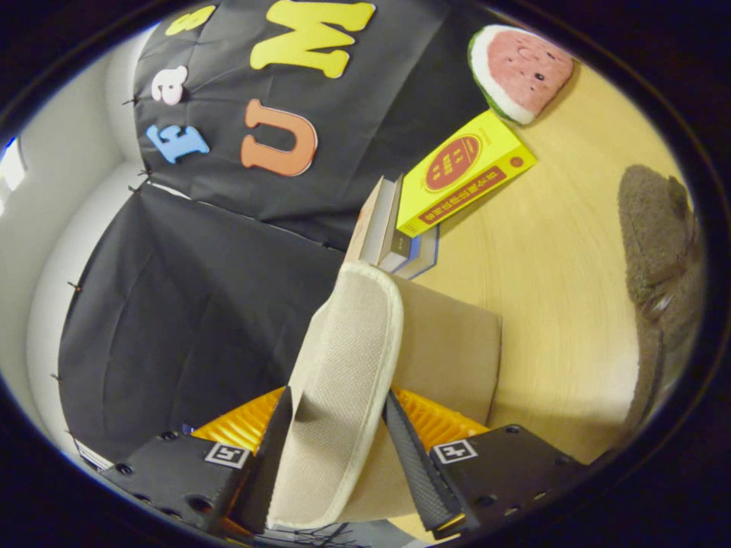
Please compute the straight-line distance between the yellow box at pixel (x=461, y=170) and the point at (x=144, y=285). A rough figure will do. Somewhere around 54 in.
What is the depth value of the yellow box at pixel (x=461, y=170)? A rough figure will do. I'd say 13 in.
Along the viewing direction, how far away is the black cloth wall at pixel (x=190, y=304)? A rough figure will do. 35 in from the camera.
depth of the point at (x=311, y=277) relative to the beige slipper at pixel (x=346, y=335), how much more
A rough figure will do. Depth difference is 36 in.
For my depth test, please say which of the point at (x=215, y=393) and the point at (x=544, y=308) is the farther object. The more distant is the point at (x=215, y=393).
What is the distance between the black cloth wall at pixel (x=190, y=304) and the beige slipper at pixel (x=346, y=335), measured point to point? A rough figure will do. About 43 in apart.
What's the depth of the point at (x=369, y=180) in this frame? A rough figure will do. It's roughly 30 in from the lens.
